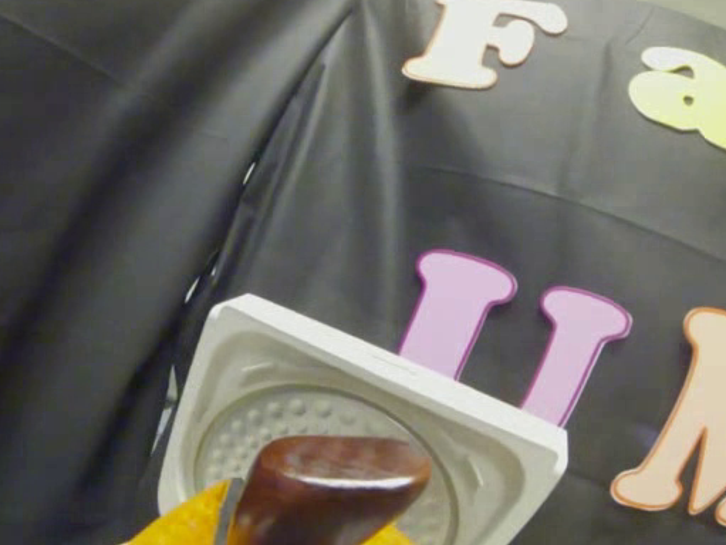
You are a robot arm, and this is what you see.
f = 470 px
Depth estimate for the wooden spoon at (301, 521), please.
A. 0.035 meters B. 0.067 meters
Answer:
B.
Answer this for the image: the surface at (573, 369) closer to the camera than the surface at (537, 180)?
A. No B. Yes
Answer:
B.
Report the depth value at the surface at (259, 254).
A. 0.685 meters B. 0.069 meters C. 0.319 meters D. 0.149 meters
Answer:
A.
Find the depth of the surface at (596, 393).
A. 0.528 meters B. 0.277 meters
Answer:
A.
